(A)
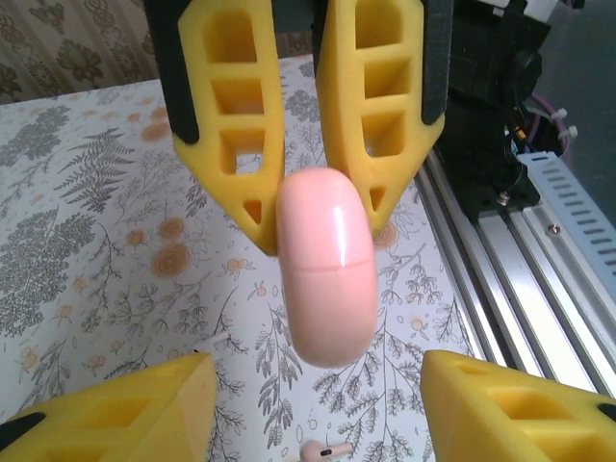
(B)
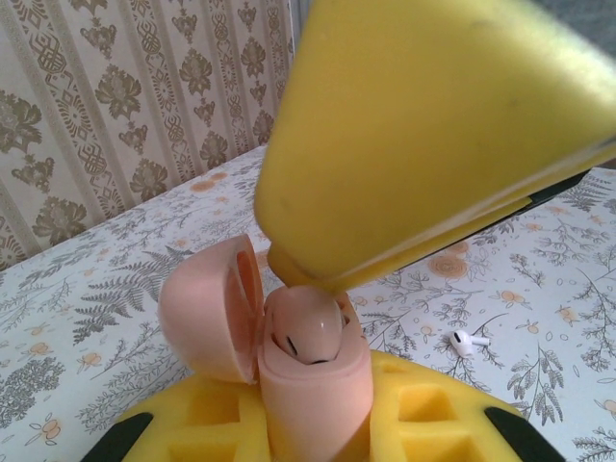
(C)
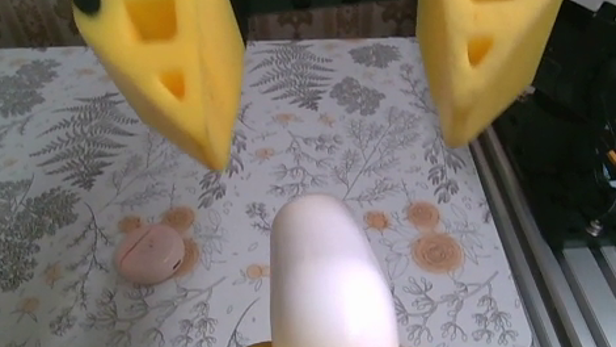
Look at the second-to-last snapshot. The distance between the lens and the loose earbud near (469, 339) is 30.0 cm.
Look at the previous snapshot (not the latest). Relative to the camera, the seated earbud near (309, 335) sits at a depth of 6.1 cm.
